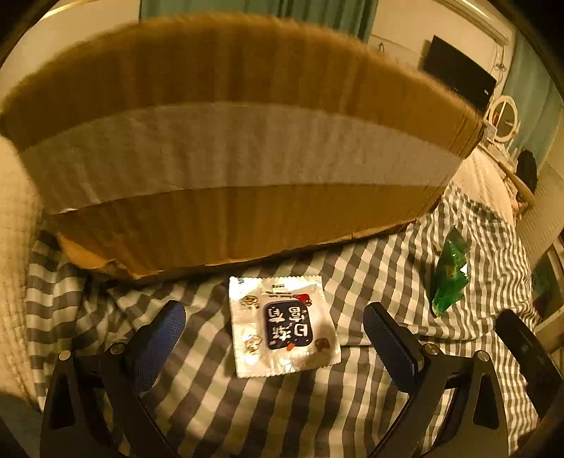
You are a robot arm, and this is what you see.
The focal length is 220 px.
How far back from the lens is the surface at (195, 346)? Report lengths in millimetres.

It's about 105 mm away.

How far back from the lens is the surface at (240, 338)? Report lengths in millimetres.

It's about 106 mm away.

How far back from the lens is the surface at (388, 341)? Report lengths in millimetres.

It's about 79 mm away.

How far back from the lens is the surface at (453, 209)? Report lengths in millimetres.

It's about 235 mm away.

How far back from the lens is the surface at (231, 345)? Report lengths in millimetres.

It's about 110 mm away.

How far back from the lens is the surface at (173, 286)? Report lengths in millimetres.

It's about 130 mm away.

